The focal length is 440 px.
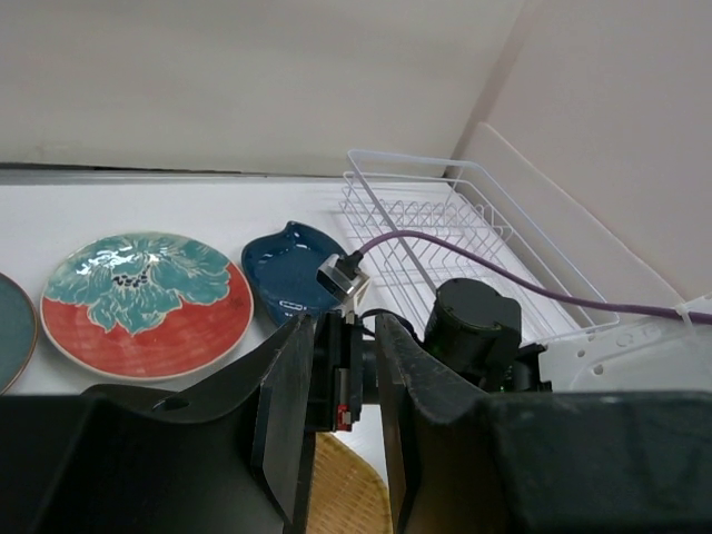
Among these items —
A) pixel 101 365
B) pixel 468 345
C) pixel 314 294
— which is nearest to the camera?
pixel 468 345

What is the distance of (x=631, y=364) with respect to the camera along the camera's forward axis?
312 millimetres

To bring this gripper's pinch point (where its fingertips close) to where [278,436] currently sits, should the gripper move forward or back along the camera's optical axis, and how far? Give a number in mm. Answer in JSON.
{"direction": "back", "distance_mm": 52}

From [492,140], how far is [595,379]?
0.746 meters

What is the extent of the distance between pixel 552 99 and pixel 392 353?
35.07 inches

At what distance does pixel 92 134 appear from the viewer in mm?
604

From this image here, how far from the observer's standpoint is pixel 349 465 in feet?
1.431

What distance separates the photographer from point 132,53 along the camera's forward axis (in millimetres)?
557

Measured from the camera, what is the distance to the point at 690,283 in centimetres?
69.4

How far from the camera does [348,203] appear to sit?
0.781 metres

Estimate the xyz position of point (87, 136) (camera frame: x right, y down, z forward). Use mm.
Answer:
(-380, -191, 602)

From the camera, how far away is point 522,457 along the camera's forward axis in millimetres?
32

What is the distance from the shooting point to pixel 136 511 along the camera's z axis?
44 millimetres

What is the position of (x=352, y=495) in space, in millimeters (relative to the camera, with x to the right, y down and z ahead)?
(-7, 216, 421)

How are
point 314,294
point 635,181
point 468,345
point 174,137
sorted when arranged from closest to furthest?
1. point 468,345
2. point 314,294
3. point 174,137
4. point 635,181

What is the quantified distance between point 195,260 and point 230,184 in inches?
8.32

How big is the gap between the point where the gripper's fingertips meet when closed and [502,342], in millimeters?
210

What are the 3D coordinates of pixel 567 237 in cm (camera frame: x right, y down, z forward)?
(41.0, -7.0, 85.0)

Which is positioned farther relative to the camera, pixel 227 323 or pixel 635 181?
pixel 635 181

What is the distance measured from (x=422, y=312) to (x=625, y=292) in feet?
1.301

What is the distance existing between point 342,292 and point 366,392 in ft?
0.310

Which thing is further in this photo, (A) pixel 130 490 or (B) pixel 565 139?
(B) pixel 565 139

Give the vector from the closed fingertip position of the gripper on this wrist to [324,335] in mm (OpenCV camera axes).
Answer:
(-22, 34, 203)

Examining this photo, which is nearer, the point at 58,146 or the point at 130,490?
the point at 130,490

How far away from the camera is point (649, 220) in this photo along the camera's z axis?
72.9 centimetres

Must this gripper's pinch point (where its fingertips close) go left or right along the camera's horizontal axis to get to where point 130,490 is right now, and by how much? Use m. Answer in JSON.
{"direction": "left", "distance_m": 0.017}

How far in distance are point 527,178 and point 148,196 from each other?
71.8 centimetres
